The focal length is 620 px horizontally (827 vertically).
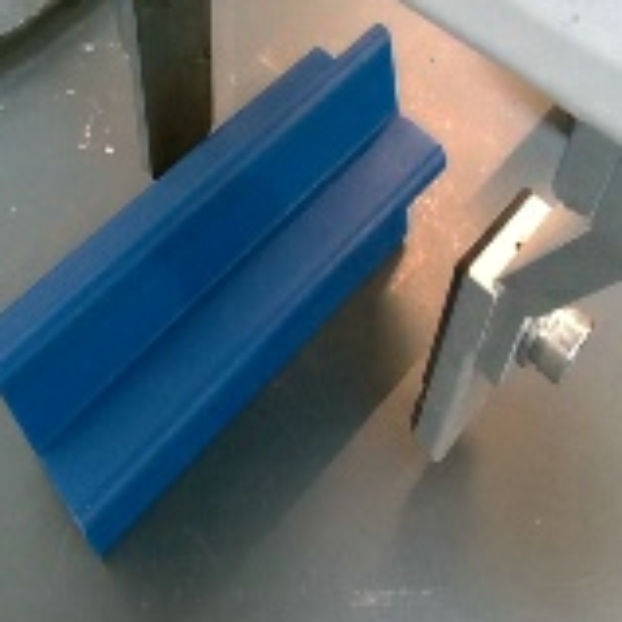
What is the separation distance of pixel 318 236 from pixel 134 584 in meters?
0.068

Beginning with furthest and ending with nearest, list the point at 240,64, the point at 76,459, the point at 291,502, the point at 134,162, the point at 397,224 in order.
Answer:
1. the point at 240,64
2. the point at 134,162
3. the point at 397,224
4. the point at 291,502
5. the point at 76,459

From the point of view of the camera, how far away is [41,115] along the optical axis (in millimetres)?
193

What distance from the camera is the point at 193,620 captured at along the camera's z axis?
12.2 centimetres

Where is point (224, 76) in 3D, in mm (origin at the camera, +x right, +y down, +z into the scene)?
(-28, -57, 202)

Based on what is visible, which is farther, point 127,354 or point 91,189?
point 91,189

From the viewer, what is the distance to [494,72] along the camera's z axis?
204 millimetres

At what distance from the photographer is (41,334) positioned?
10.5cm

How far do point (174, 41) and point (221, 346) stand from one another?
5.3 centimetres

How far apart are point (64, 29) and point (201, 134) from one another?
95 millimetres

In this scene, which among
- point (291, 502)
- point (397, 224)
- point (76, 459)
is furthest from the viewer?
point (397, 224)

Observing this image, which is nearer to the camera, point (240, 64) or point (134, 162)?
point (134, 162)

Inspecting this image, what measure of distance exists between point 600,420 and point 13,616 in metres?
0.135

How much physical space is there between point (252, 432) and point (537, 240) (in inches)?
2.72

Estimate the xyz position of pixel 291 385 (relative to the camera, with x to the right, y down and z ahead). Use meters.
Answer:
(-0.005, 0.014, 0.149)

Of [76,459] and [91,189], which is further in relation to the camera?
[91,189]

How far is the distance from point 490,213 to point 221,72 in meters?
0.091

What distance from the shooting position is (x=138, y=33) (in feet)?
0.424

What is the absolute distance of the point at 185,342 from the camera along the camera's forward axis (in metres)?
0.121

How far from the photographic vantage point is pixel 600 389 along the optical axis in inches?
5.91

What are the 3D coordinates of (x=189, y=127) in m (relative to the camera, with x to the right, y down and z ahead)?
(-0.029, -0.033, 0.150)

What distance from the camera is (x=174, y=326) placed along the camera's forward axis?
0.122 m

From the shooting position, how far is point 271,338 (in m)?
0.124
